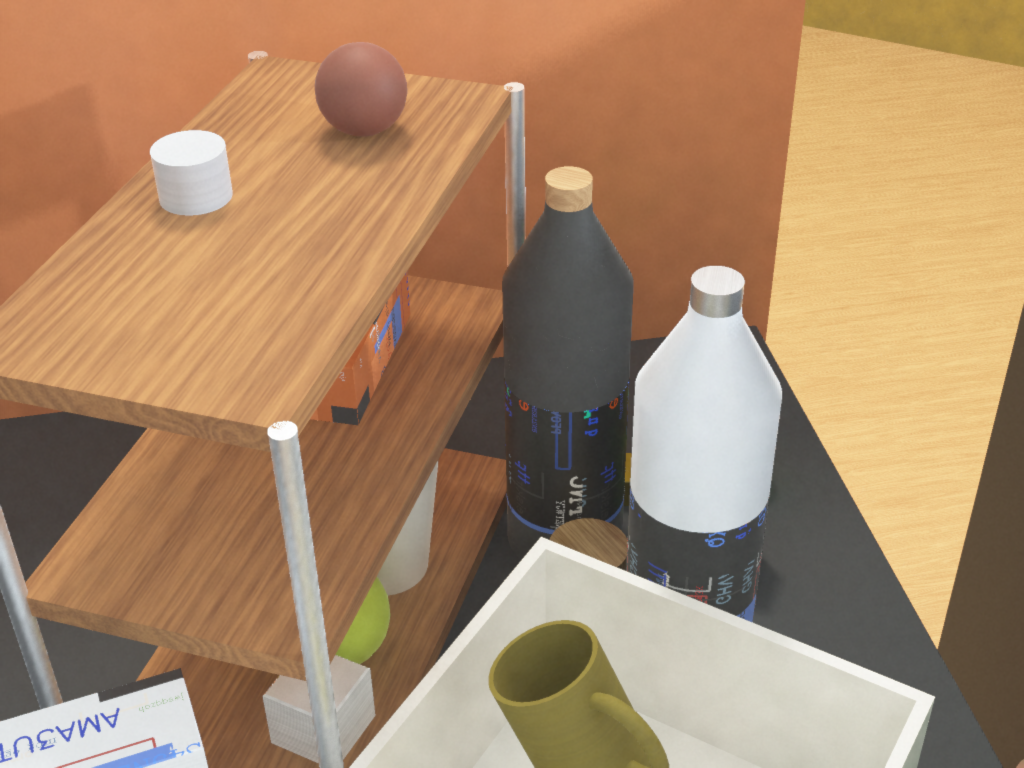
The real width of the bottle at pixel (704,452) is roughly 8.5 centimetres.
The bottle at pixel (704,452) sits 83.6 centimetres from the camera.
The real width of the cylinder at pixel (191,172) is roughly 4.2 centimetres.
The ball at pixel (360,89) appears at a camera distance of 85.0 centimetres.
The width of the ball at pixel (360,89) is 5.5 centimetres.
